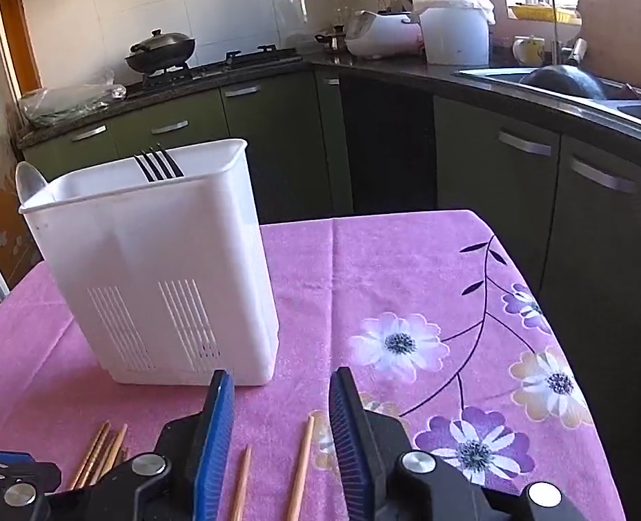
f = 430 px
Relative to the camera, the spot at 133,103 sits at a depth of 148 centimetres.
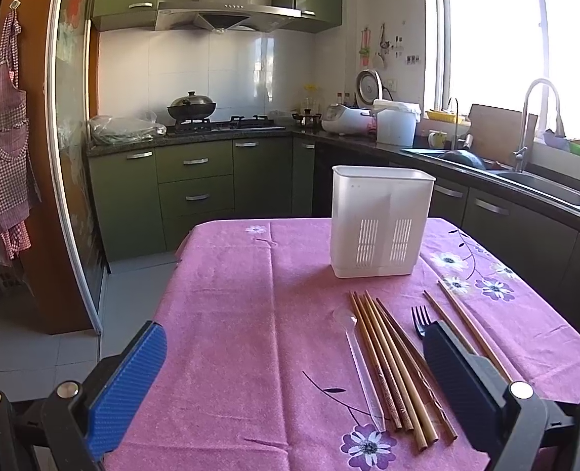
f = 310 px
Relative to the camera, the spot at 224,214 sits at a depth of 195 centimetres.
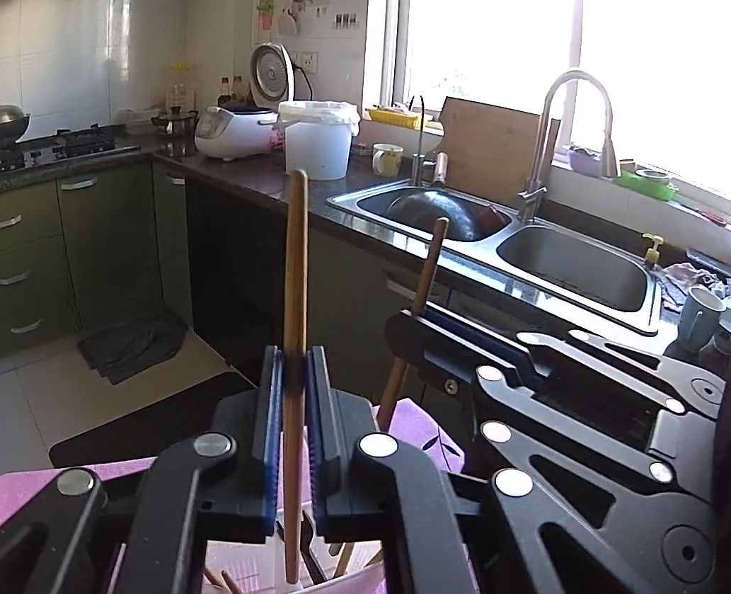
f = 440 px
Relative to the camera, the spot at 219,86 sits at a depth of 176 centimetres.
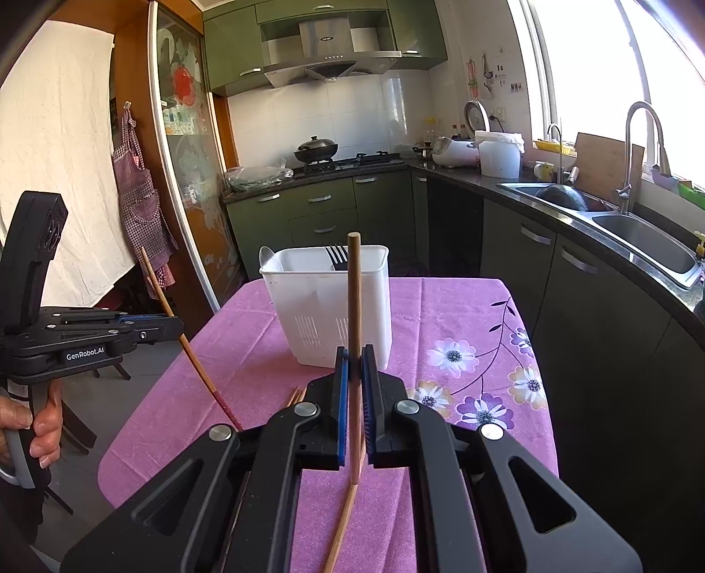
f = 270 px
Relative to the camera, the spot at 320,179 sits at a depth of 163 centimetres.
